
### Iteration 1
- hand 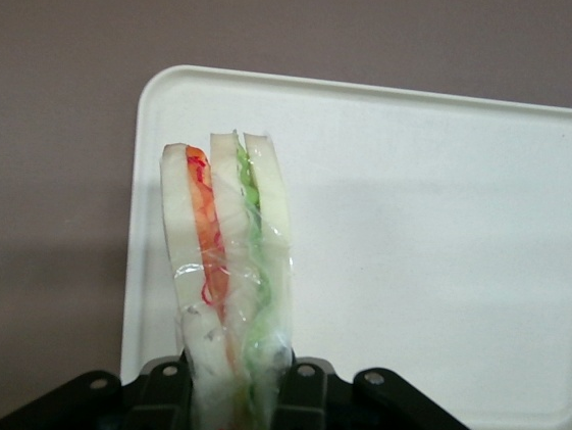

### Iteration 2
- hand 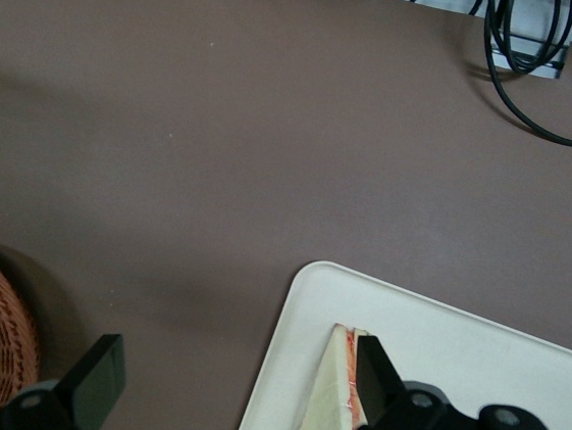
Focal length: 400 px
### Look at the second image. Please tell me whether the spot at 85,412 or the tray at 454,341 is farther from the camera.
the tray at 454,341

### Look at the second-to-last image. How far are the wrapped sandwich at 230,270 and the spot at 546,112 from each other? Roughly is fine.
about 12 inches

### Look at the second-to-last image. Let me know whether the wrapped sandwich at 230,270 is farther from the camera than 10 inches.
no

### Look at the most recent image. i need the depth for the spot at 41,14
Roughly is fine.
about 18 inches

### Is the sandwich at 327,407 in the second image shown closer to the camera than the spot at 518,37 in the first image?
no

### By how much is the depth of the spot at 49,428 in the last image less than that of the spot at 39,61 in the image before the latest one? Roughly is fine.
7 inches

